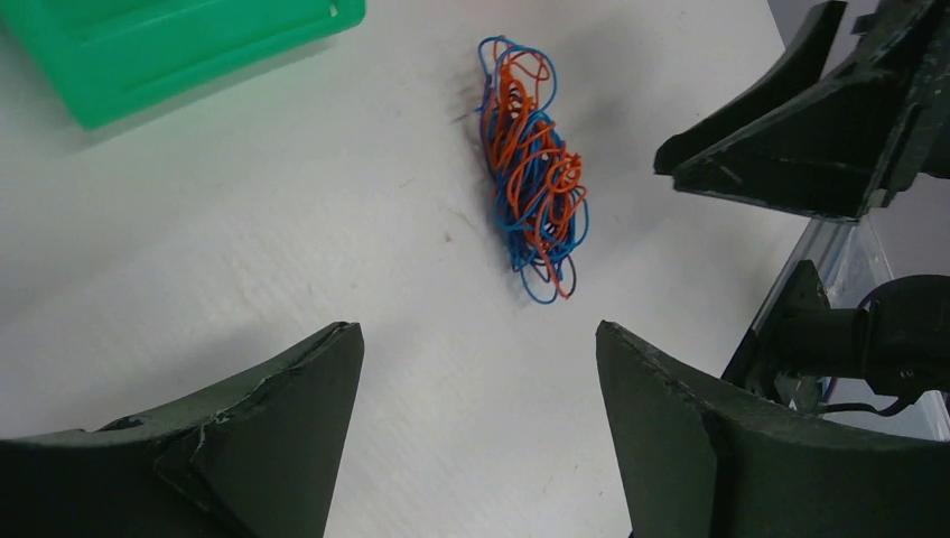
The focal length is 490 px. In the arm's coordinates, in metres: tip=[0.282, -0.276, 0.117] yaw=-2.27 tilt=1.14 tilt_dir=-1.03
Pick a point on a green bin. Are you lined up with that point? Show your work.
Green bin: at (123, 53)
Spot straight below the gripper: (348, 337)
Offset right in the picture: about -0.096 m
Offset up in the picture: about 0.088 m
Picture right, in the arm's axes = (cos(yaw), sin(yaw)) = (cos(-2.27), sin(-2.27)) = (-0.644, -0.765)
Picture up, in the arm's axes = (-sin(yaw), cos(yaw)) = (0.765, -0.644)
Move = offset right * picture right + offset up * picture up = -0.096 * (-0.644, -0.765) + 0.088 * (0.765, -0.644) = (0.129, 0.017) m
Target = tip + move = (0.282, -0.276) + (0.129, 0.017) = (0.411, -0.259) m
Length of the move = sqrt(0.129^2 + 0.017^2) = 0.130 m
Lined up (within 0.02 m)? 0.130 >= 0.02, so no
